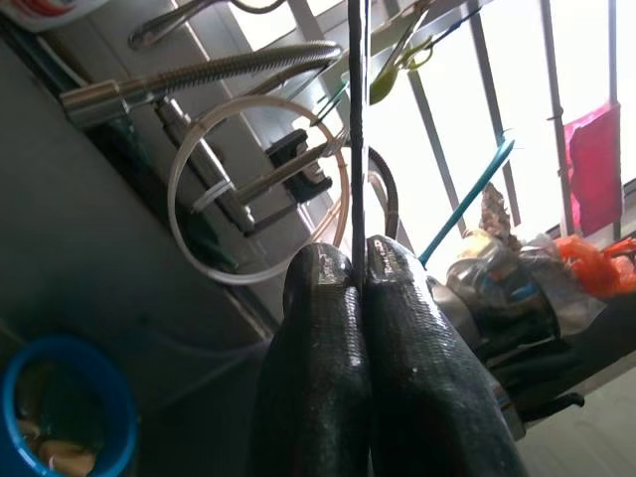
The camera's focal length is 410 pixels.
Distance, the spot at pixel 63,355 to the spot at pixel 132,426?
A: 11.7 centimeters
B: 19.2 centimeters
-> A
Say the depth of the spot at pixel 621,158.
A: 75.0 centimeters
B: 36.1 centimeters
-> A
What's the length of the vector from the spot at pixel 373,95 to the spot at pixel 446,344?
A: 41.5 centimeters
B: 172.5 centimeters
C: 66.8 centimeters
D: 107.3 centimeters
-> A
